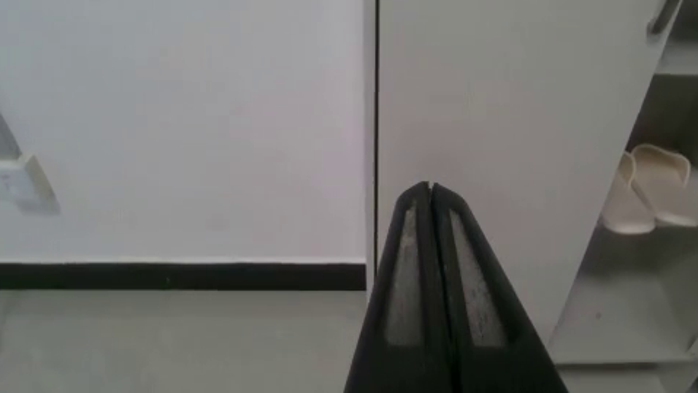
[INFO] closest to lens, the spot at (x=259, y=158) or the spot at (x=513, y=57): the spot at (x=513, y=57)
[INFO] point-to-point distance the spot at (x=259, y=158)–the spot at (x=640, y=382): 80 centimeters
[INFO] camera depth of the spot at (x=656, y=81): 74 centimeters
